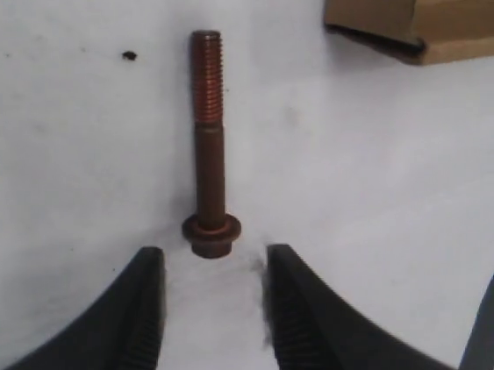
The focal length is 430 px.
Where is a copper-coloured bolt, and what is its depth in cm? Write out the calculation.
Pixel: (211, 154)
Edge pixels: (211, 31), (211, 258)
Size in pixels = 258 − 31 = 227 px
Physical size ≈ 7.4 cm
Depth = focal length × physical size / size in pixels = 430 × 7.4 / 227 = 14.0 cm
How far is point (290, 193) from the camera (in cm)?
17.4
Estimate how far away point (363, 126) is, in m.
0.178
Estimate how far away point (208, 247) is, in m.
0.144
